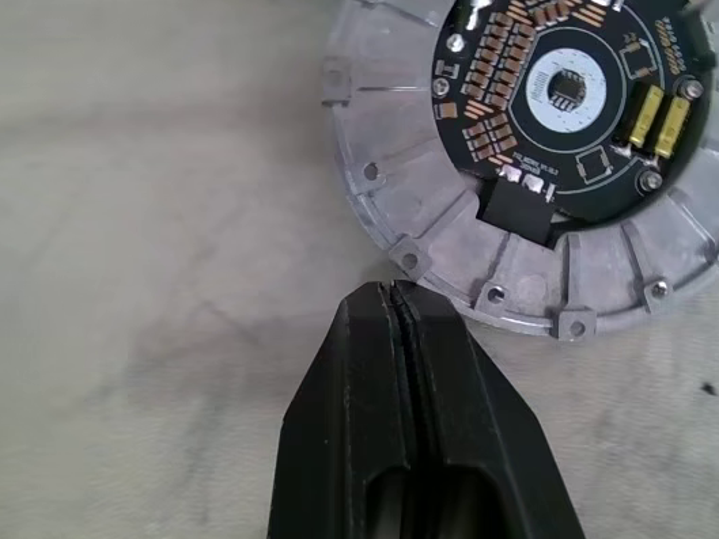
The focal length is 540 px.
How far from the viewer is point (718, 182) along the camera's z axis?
0.102m

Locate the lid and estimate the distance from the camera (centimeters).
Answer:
(549,114), 10.2 centimeters

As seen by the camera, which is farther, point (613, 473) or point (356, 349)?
point (613, 473)

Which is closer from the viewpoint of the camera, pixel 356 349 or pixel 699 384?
pixel 356 349

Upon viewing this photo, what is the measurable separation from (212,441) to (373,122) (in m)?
0.077

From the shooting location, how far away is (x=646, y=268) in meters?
0.103

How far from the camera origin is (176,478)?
0.389 feet

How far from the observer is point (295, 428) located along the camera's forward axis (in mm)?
66

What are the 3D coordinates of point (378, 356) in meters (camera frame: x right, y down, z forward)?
(0.002, 0.011, 0.071)

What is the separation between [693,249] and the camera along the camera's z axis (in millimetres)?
103

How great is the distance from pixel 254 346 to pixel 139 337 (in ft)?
0.086

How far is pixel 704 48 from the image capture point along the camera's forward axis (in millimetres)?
100

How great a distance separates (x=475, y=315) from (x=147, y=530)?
0.084 meters

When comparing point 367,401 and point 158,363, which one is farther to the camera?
point 158,363

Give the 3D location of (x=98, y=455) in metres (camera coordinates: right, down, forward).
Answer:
(-0.058, 0.041, 0.118)

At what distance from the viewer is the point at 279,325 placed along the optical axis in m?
0.121

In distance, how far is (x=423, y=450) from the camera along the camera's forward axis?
0.200 ft

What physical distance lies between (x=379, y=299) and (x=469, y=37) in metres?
0.052
